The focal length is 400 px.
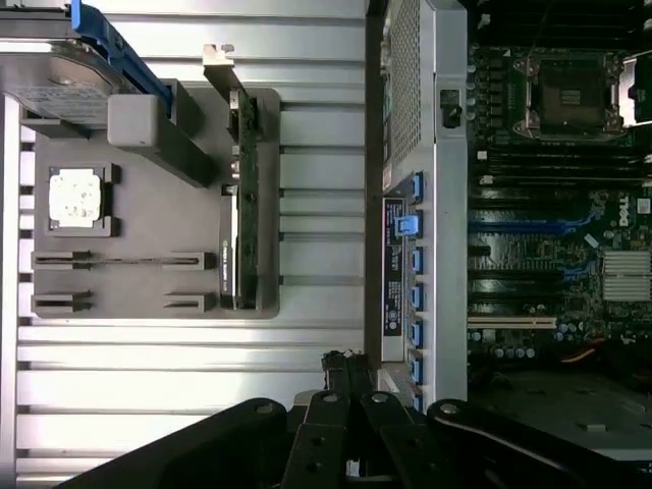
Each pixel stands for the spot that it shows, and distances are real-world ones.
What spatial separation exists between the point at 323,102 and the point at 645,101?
0.942 ft

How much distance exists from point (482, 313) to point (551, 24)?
26.1cm

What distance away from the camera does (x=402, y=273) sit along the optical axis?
1.148 feet

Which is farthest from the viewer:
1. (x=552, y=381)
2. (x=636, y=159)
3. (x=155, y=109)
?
(x=636, y=159)

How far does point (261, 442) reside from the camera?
94 millimetres

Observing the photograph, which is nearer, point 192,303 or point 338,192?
point 192,303

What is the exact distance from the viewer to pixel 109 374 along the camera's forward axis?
0.363 metres

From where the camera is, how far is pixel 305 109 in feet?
1.204

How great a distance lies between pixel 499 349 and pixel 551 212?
0.129m

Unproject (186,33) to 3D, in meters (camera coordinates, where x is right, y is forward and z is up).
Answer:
(-0.127, 0.366, 0.200)

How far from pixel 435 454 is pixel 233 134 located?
11.89 inches

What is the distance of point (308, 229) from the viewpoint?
1.202 ft

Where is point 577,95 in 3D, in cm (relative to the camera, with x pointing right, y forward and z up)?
(22.2, 34.9, 13.6)

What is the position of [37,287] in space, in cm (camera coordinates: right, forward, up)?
(-25.7, 35.4, -3.4)

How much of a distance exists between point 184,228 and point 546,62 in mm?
352

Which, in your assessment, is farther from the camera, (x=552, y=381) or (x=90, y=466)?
(x=90, y=466)

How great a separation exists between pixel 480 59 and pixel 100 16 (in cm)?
29.3

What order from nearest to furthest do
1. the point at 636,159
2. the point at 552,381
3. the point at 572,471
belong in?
the point at 572,471 < the point at 552,381 < the point at 636,159

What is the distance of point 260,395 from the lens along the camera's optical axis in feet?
1.194

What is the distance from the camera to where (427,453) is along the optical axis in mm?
78

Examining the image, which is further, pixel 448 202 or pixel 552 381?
pixel 552 381

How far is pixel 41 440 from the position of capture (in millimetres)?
360

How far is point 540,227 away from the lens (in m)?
0.345
